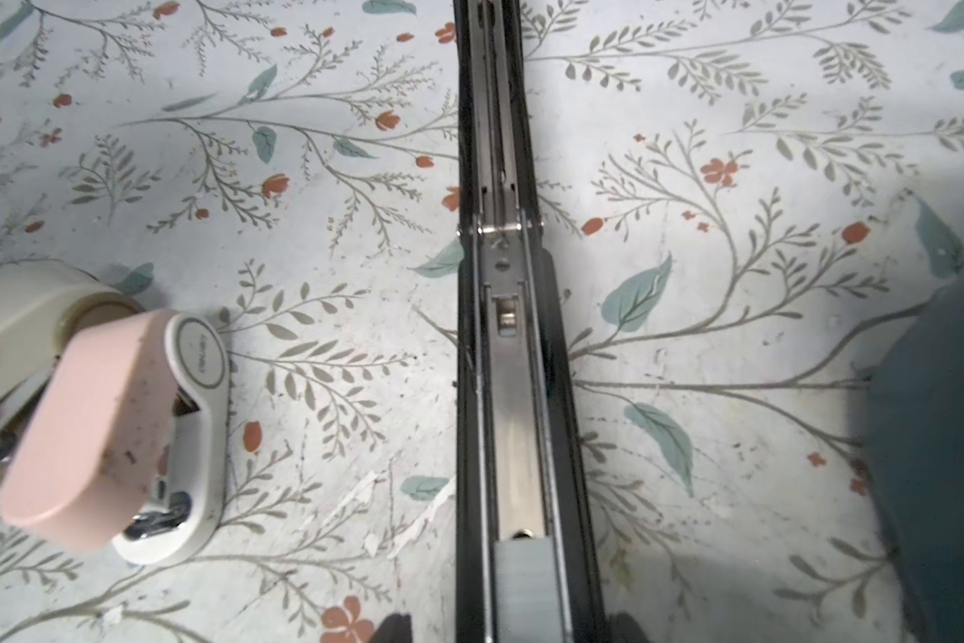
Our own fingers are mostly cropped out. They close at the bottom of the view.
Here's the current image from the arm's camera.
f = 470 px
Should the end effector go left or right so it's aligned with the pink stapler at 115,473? left
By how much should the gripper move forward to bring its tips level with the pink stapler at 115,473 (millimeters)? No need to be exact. 24 mm
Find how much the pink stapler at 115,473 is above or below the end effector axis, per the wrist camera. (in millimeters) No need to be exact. up: 21 mm
